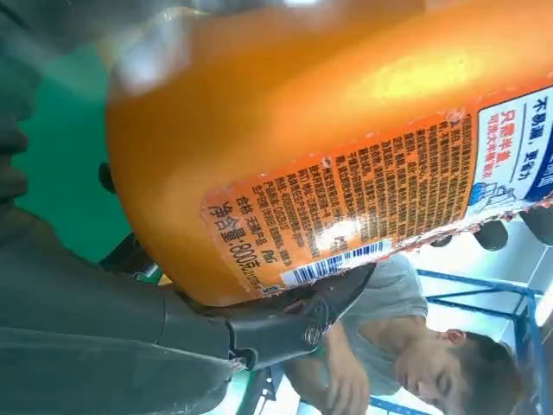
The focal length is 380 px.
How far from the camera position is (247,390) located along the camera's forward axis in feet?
2.457

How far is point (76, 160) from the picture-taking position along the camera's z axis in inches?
12.31

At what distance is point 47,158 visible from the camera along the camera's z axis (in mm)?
288

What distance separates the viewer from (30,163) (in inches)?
10.89
